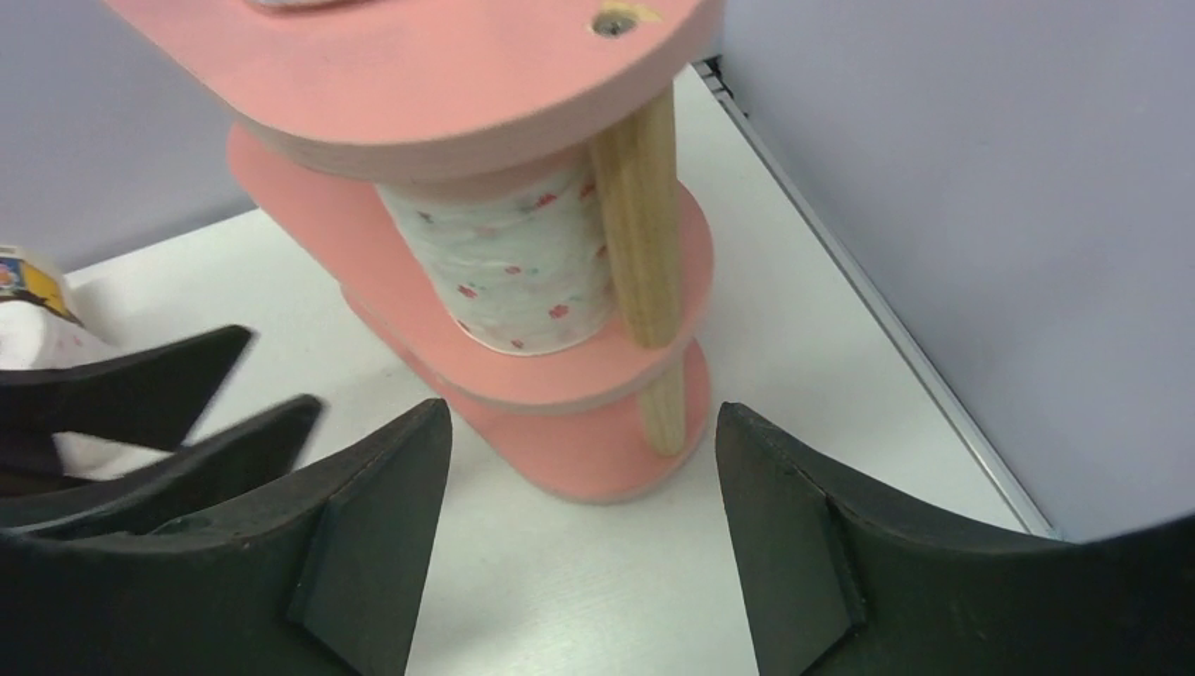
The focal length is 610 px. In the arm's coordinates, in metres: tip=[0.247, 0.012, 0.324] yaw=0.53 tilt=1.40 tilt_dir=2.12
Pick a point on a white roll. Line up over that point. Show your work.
White roll: pixel (508, 252)
Going straight down, the gripper lands at: (647, 594)
Offset right in the picture ≈ -0.037 m
Offset up in the picture ≈ 0.090 m
Picture right, in the arm's axes = (cos(yaw), sin(yaw)) = (cos(0.53), sin(0.53)) = (0.863, 0.506)
Picture up, in the arm's axes = (-sin(yaw), cos(yaw)) = (-0.506, 0.863)
Move = offset right × picture right + offset up × picture up = -0.037 × (0.863, 0.506) + 0.090 × (-0.506, 0.863) = (-0.077, 0.059) m
Goal = tip + move = (0.247, 0.012) + (-0.077, 0.059) = (0.170, 0.071) m
Distance to move = √((-0.077)² + 0.059²) = 0.097 m
Lined up before moving (within 0.02 m)? 0.097 ≥ 0.02, so no
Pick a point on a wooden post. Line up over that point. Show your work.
Wooden post: pixel (633, 148)
Going straight down, the gripper lands at: (647, 594)
Offset right in the picture ≈ 0.016 m, ignoring height (the point only appears left of the landing spot because of the viewpoint)
Offset up in the picture ≈ 0.089 m
Picture right, in the arm's axes = (cos(yaw), sin(yaw)) = (cos(0.53), sin(0.53)) = (0.863, 0.506)
Picture up, in the arm's axes = (-sin(yaw), cos(yaw)) = (-0.506, 0.863)
Move = offset right × picture right + offset up × picture up = 0.016 × (0.863, 0.506) + 0.089 × (-0.506, 0.863) = (-0.031, 0.085) m
Goal = tip + move = (0.247, 0.012) + (-0.031, 0.085) = (0.216, 0.097) m
Distance to move = √((-0.031)² + 0.085²) = 0.090 m
Lined up before moving (within 0.02 m)? 0.090 ≥ 0.02, so no
